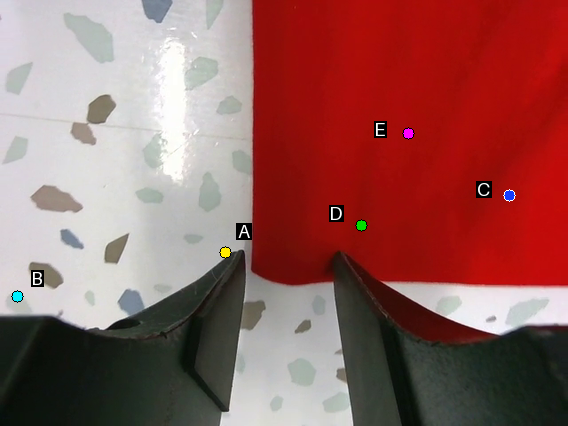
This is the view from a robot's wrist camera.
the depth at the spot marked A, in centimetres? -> About 16.1 centimetres.
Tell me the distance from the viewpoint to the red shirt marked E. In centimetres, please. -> About 14.0 centimetres.
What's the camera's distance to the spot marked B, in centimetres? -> About 16.7 centimetres.
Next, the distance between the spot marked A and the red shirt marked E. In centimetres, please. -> About 9.4 centimetres.
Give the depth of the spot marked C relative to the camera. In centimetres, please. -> About 15.1 centimetres.
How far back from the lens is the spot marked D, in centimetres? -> About 15.5 centimetres.
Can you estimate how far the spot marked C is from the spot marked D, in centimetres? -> About 6.5 centimetres.
